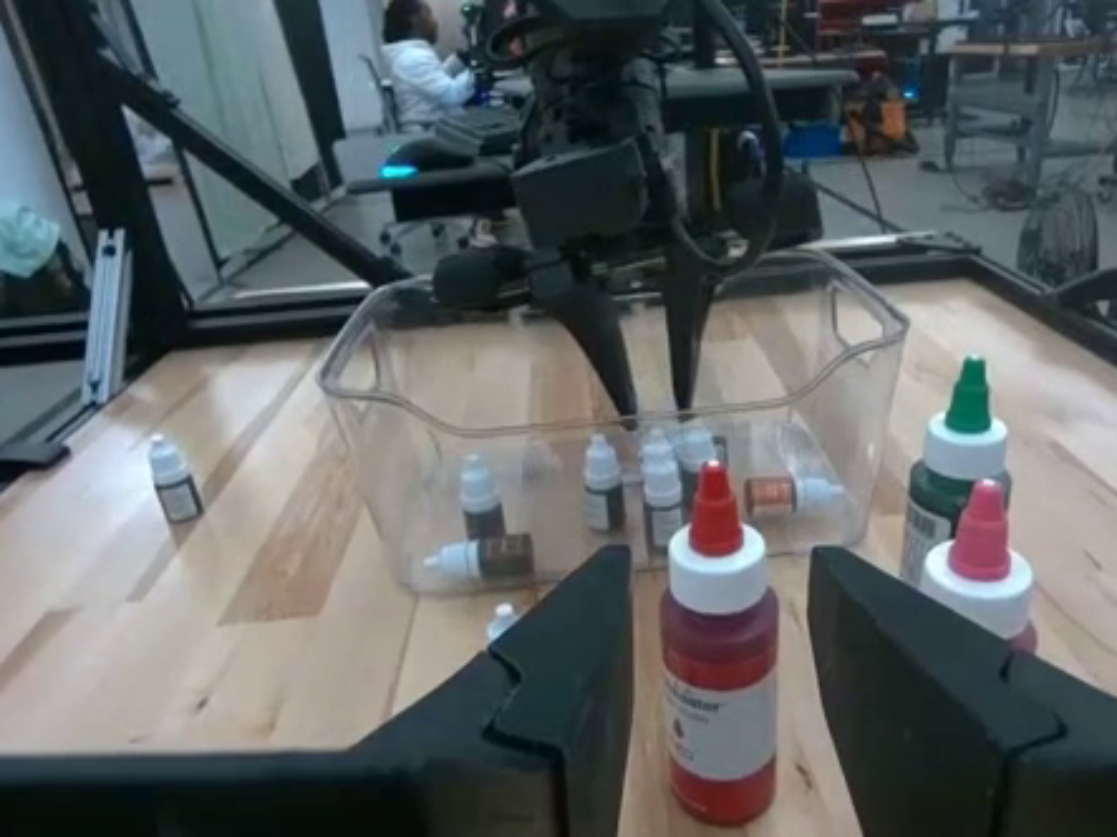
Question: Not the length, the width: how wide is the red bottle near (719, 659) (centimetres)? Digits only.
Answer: 3.3

